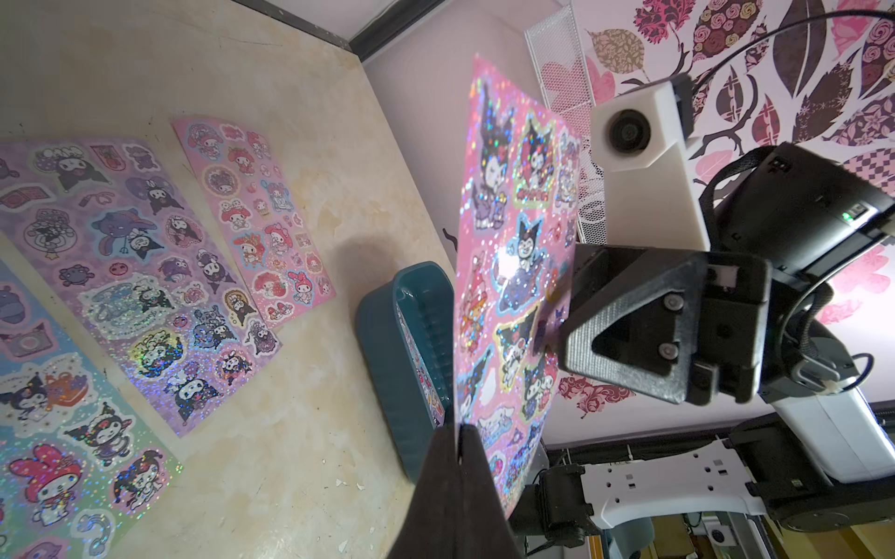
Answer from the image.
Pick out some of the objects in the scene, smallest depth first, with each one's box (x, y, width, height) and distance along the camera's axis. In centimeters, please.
teal plastic container: [355, 262, 99, 221]; 46.3 cm
white wire rack: [525, 4, 81, 240]; 55.5 cm

